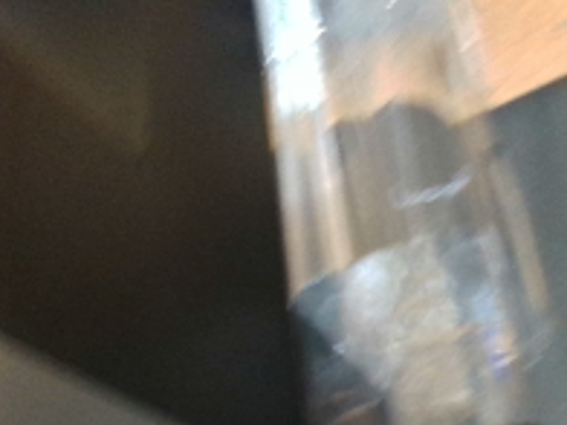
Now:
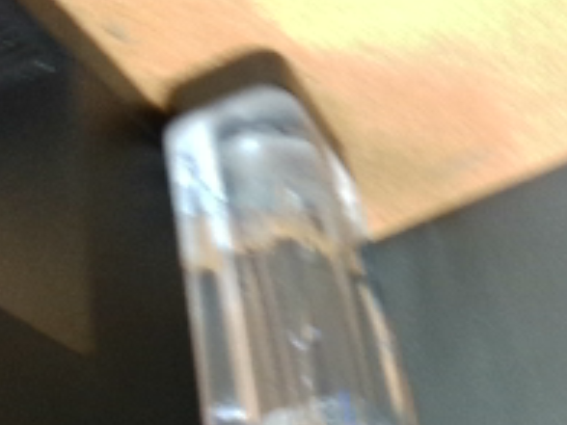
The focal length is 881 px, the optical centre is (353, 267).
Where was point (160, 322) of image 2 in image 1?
[238, 153]
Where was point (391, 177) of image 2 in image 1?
[507, 30]
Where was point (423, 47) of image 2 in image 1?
out of view
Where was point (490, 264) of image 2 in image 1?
out of view
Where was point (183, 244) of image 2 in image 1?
[264, 76]
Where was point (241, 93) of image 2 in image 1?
out of view
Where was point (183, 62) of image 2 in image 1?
out of view
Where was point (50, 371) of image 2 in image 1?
[94, 166]
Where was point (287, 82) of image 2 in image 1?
out of view
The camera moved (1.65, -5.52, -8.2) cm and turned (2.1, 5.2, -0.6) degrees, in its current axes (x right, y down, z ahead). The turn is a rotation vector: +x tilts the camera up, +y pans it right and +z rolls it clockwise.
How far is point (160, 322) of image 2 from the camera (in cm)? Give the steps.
Match in image 1: (238, 153)
Lens distortion: small
Without the rotation = (238, 153) rotated by (-2.1, -5.2, 0.6) degrees = (157, 183)
Parallax in y = 183 - 322 = -139 px
Pixels from centre = 183 - 267 = -84 px
Depth = (focal length * move down - pixels from centre * move ahead) / parallax = (881 * (-5.52) - (-84) * (-8.2)) / (-139) = (-4863.12 - 688.8) / (-139) = -5551.92 / (-139) = 39.9 cm
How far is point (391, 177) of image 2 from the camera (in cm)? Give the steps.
Match in image 1: (507, 30)
Lens distortion: small
Without the rotation = (507, 30) rotated by (-2.1, -5.2, 0.6) degrees = (427, 68)
Parallax in y = 68 - 177 = -109 px
Pixels from centre = 68 - 267 = -199 px
Depth = (focal length * move down - pixels from centre * move ahead) / parallax = (881 * (-5.52) - (-199) * (-8.2)) / (-109) = (-4863.12 - 1631.8) / (-109) = -6494.92 / (-109) = 59.6 cm
